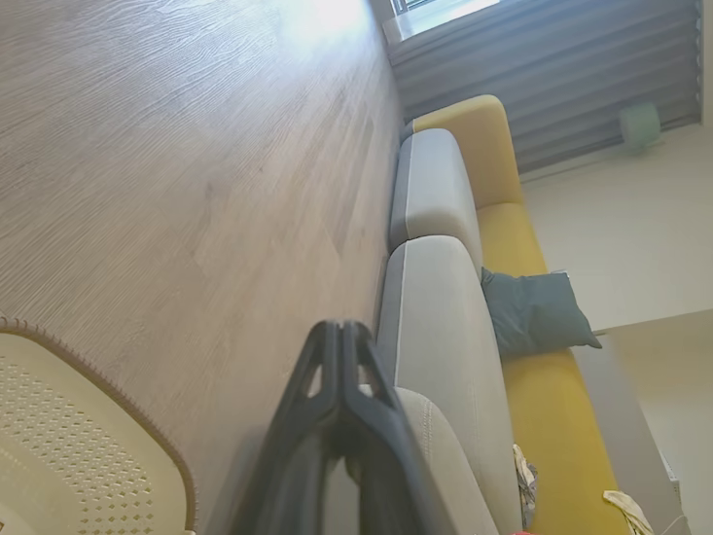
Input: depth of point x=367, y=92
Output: 240 centimetres
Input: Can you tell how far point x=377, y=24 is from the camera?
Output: 329 centimetres
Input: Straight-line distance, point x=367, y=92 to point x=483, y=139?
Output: 86 centimetres
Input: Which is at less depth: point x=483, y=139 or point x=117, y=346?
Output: Point x=117, y=346
